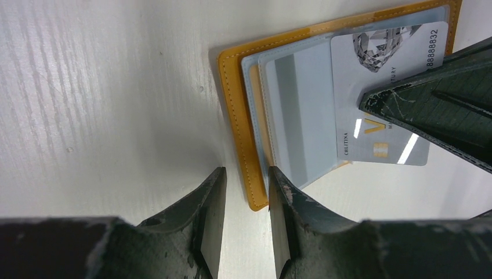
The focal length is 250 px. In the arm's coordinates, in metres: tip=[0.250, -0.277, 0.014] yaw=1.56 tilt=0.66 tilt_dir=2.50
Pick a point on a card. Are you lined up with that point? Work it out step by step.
Card: pixel (380, 56)
Where the gripper would land, going straight down: (246, 170)
Gap right in the image ~ 0.070 m
Gap up in the image ~ 0.064 m
Image right, in the arm's axes = (cos(yaw), sin(yaw)) = (cos(1.56), sin(1.56)) = (0.011, 1.000)
Image up, in the arm's axes = (-sin(yaw), cos(yaw)) = (-1.000, 0.011)
Move = gap right * image right + gap up * image up = 0.070 * (0.011, 1.000) + 0.064 * (-1.000, 0.011) = (-0.063, 0.071) m
Target = tip + move = (0.250, -0.277) + (-0.063, 0.071) = (0.187, -0.206) m
Length of the move = sqrt((-0.063)**2 + 0.071**2) = 0.095 m
Lined up (within 0.02 m)? 0.095 >= 0.02, so no
